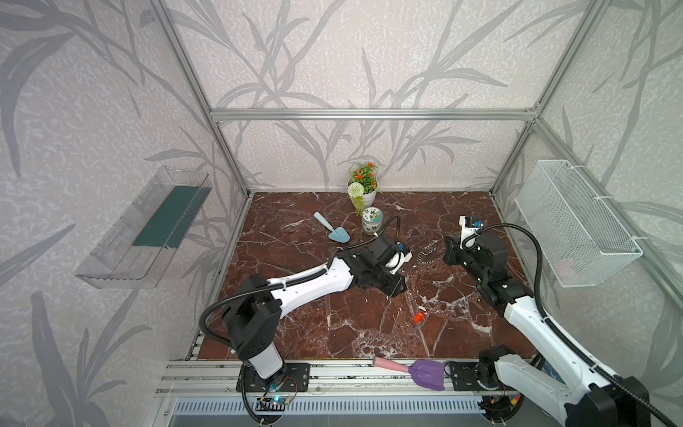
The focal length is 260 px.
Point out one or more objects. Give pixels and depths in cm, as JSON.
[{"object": "red key tag", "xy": [420, 315], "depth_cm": 86.8}, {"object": "white wire basket", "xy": [576, 247], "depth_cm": 79.1}, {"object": "purple scoop pink handle", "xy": [429, 374], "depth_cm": 75.1}, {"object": "potted plant orange flowers", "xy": [362, 186], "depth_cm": 104.4}, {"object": "green circuit board", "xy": [269, 401], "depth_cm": 71.8}]
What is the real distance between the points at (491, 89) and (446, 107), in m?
0.16
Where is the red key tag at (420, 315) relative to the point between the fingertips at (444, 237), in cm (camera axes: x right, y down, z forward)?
-6.3, 26.4, 5.2
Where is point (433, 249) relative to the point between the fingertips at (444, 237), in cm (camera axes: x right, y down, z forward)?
-3.2, 4.0, 1.7
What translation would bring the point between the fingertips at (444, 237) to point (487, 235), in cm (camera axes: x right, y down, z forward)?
4.4, -2.1, -18.1
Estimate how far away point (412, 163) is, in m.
1.19
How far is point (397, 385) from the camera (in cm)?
73.9
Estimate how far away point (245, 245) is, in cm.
105.5
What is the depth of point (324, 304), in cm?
89.4
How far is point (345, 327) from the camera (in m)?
0.84
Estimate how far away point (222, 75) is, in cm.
87.7
